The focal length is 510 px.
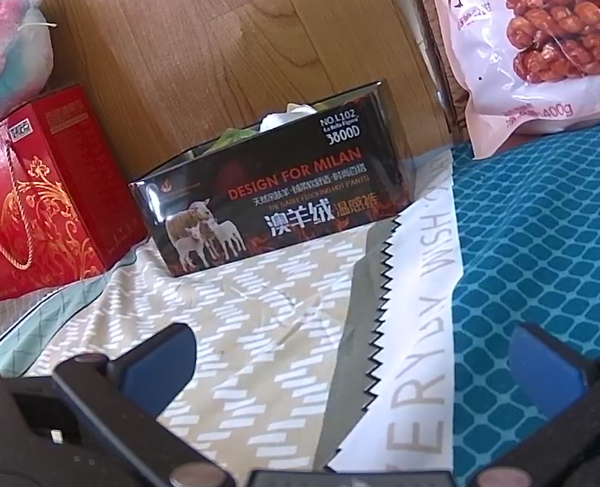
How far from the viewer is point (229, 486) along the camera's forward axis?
0.200 ft

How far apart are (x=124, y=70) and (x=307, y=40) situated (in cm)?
21.0

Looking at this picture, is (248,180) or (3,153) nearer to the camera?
(248,180)

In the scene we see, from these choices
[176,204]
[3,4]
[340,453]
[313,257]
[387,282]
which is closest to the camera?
[340,453]

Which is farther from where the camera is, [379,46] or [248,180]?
[379,46]

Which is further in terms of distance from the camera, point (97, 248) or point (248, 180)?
point (97, 248)

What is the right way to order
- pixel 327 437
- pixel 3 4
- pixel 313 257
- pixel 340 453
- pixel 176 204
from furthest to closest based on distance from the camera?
pixel 3 4 > pixel 176 204 > pixel 313 257 > pixel 327 437 > pixel 340 453

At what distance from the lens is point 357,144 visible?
0.335 metres

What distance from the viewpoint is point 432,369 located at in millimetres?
172

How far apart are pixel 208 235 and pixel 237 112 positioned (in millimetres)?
195

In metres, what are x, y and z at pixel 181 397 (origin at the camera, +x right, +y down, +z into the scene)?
(-0.059, 0.076, 0.244)

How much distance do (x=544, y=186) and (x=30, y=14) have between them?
1.708 ft

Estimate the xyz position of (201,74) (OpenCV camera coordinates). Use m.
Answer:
(-0.105, -0.174, 0.514)

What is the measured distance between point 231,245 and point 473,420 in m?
0.261

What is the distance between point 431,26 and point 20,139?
0.427 m

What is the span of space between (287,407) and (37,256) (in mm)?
448

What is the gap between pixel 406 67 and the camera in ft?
1.558

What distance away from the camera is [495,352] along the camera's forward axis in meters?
0.176

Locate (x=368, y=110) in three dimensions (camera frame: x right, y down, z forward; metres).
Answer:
(0.044, -0.086, 0.327)

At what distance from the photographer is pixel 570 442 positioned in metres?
0.062

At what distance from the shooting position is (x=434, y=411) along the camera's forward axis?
15.8 cm

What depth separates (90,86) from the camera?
54.9cm

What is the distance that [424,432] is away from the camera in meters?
0.153
